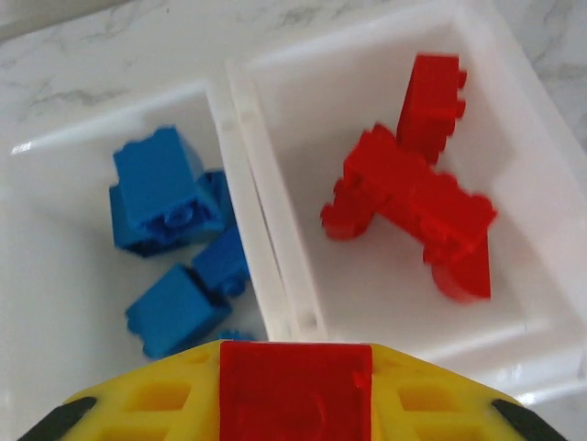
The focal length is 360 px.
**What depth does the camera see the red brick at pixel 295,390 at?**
6.7 cm

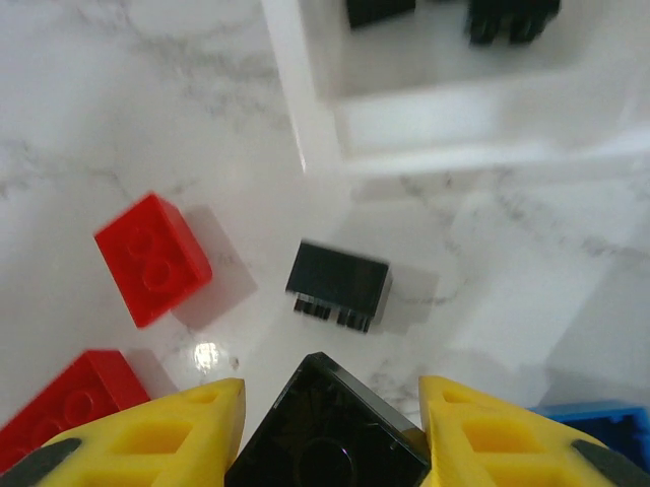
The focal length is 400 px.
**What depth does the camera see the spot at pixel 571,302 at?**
14.5 cm

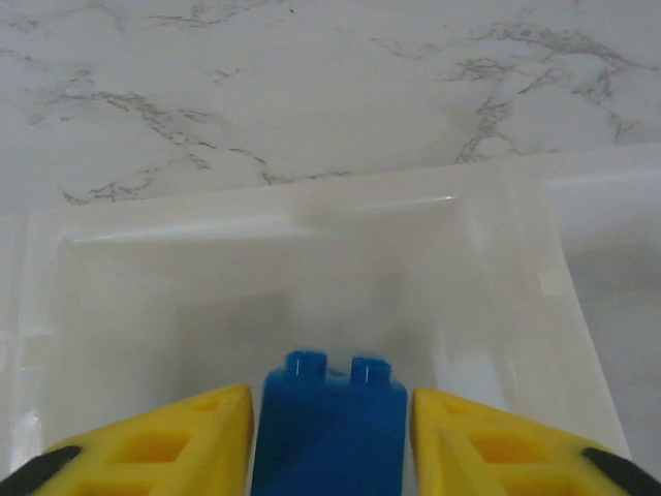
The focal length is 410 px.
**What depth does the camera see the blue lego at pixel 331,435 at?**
8.9 cm

